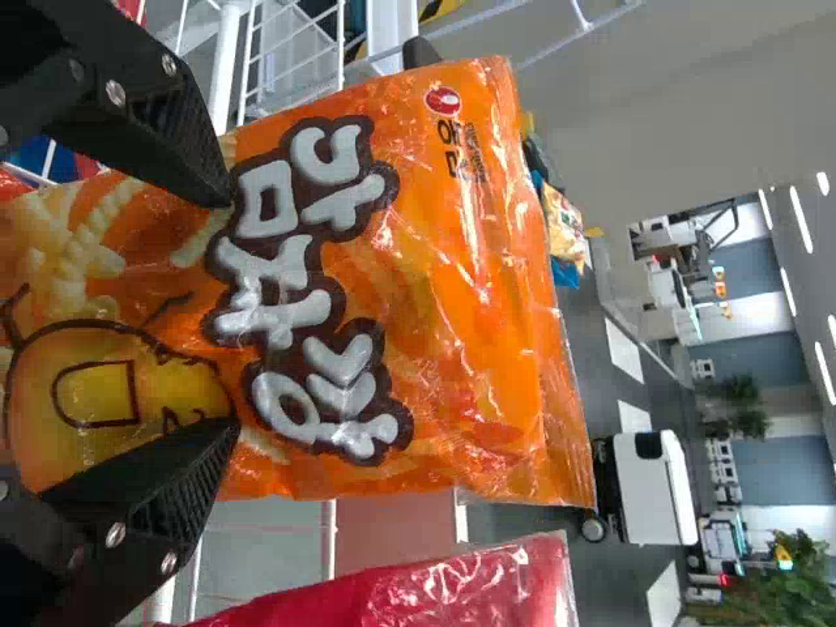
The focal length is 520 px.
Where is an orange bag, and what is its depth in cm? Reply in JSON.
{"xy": [457, 286], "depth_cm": 14.7}
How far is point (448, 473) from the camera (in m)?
0.148
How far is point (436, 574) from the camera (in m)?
0.144
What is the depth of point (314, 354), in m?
0.149
